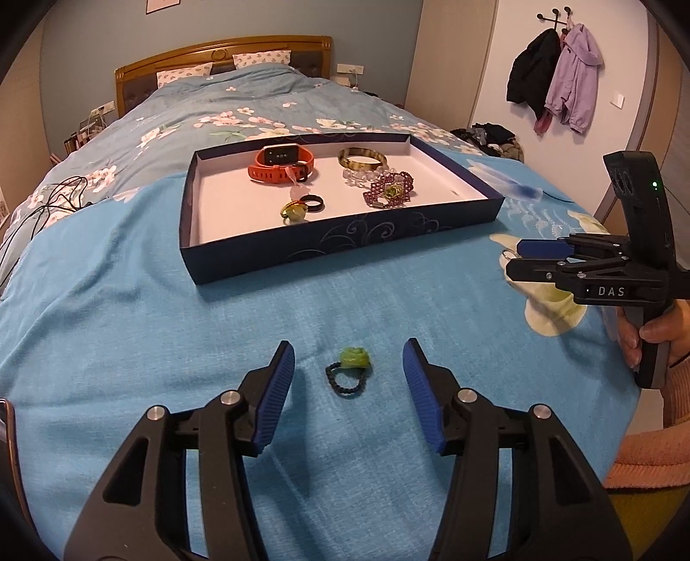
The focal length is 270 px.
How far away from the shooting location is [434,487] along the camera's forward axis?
0.297ft

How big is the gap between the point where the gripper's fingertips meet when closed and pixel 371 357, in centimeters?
1.8

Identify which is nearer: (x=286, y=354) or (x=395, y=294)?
(x=286, y=354)

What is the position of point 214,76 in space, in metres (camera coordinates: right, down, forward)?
(-0.916, -1.386, 1.257)

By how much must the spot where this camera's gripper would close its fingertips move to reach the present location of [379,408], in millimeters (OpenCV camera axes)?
(15, 29, -12)

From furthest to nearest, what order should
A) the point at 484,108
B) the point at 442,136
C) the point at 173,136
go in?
1. the point at 484,108
2. the point at 442,136
3. the point at 173,136

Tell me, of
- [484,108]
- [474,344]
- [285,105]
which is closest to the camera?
[474,344]

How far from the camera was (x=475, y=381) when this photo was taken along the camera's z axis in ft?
0.435

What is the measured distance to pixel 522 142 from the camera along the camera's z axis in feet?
4.286

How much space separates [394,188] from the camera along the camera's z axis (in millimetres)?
253

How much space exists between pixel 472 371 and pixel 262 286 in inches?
5.48

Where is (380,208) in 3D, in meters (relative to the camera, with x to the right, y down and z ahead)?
(0.030, -0.065, 0.240)

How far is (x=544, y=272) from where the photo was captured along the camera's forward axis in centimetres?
15.9

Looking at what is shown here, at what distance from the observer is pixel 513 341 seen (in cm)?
15.4

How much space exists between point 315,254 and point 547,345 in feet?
0.612

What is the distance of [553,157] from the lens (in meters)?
1.133

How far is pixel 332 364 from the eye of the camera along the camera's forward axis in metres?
0.133

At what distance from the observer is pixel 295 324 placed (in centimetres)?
14.8

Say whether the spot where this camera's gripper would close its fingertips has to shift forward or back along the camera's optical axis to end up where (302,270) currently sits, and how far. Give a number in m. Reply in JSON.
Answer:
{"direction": "forward", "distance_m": 0.047}

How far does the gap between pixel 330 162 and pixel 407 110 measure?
8.451ft

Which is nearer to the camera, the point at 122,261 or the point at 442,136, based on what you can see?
the point at 122,261

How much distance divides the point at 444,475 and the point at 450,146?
87.3 centimetres

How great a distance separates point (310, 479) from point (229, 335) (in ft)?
0.286

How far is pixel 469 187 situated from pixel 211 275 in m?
0.283

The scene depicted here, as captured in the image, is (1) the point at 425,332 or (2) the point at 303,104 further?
(2) the point at 303,104

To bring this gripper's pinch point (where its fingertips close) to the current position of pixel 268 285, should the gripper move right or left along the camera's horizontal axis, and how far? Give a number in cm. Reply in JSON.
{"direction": "left", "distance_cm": 5.1}

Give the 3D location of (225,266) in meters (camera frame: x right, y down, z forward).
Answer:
(-0.078, -0.007, 0.157)
